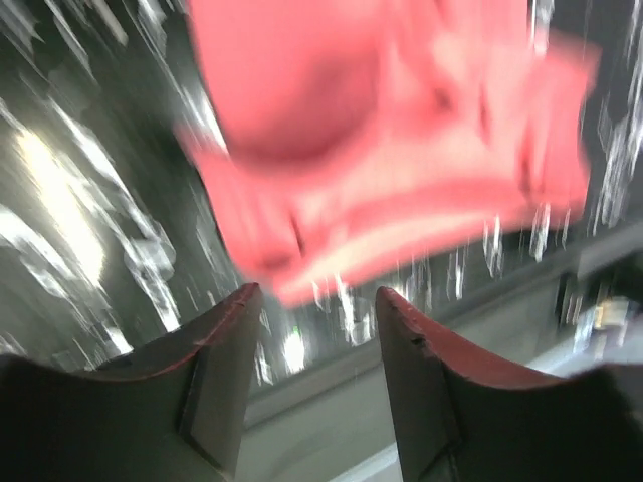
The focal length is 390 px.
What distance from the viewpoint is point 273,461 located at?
34.9 cm

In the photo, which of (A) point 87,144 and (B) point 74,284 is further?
(B) point 74,284

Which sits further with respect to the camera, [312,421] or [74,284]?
[312,421]

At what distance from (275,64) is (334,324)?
0.653ft

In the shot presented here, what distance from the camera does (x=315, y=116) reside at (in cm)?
25.3

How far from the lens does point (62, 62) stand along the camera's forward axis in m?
0.193

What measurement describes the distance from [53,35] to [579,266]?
0.506m

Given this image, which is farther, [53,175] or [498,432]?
[53,175]

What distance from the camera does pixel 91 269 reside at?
0.760ft

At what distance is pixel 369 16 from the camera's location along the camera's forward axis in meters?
0.237

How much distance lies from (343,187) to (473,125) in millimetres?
113

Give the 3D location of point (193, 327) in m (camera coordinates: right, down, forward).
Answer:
(-0.032, 0.021, 0.097)

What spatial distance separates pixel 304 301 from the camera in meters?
0.303

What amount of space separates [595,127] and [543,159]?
8.4cm

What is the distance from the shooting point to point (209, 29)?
0.697 feet

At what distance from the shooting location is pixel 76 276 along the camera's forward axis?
0.229 meters

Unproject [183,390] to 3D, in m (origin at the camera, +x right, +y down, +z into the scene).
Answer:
(-0.024, 0.025, 0.067)
